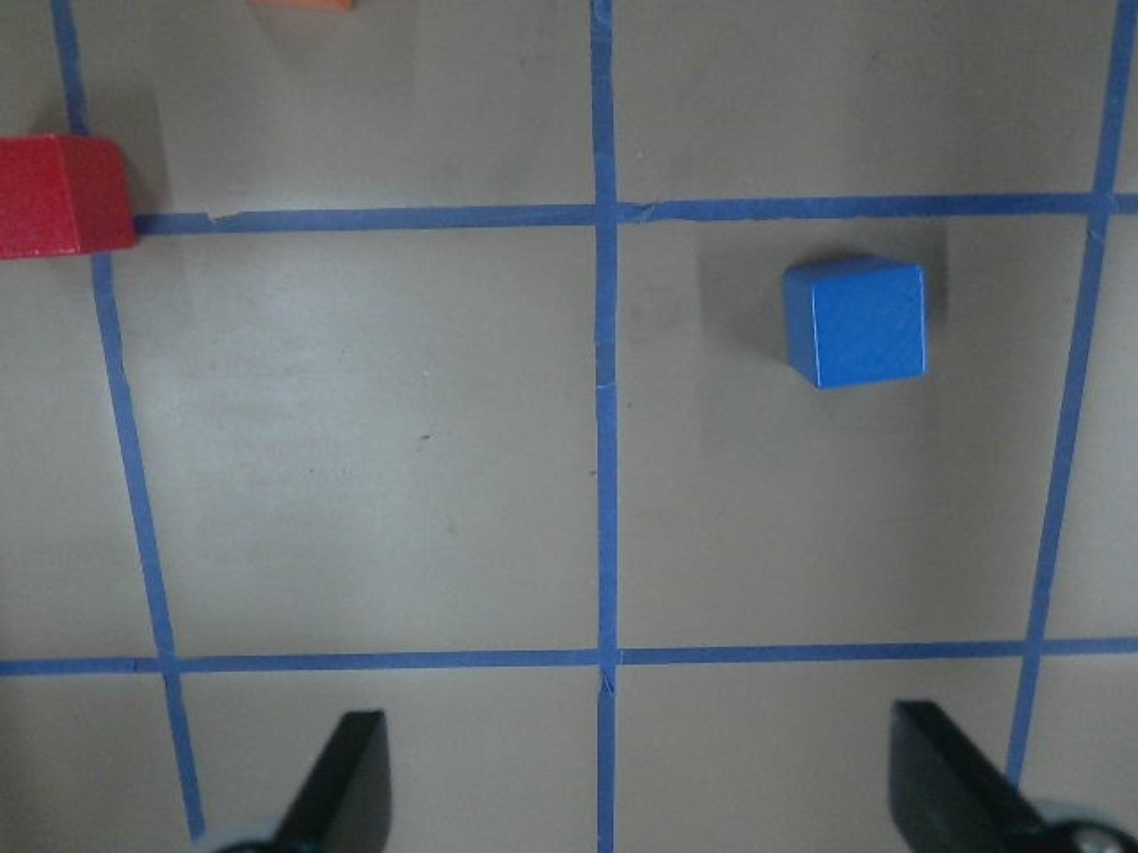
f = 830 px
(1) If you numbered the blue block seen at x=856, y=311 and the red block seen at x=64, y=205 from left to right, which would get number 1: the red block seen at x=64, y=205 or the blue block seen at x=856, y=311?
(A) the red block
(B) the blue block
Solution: A
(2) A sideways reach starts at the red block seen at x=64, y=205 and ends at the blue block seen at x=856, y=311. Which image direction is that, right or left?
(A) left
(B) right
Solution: B
